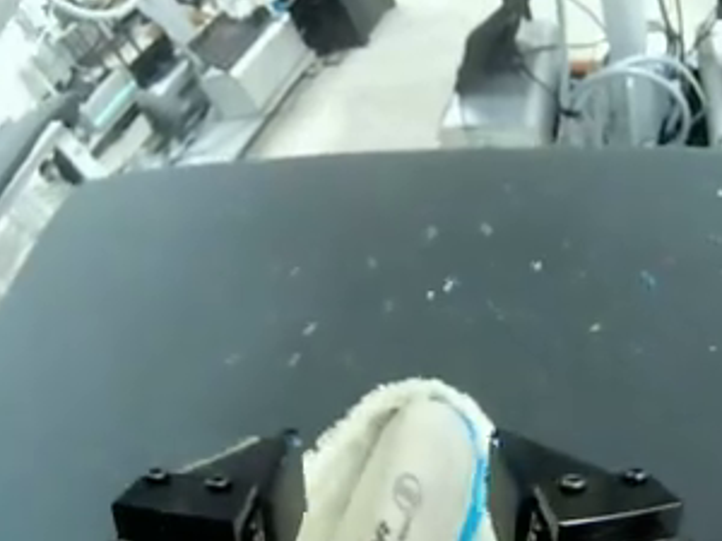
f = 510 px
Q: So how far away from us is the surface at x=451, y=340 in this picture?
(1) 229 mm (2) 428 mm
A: (1)
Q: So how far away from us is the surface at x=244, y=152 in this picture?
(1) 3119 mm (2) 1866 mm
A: (2)
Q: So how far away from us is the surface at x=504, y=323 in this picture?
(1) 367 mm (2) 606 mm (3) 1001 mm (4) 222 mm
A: (4)
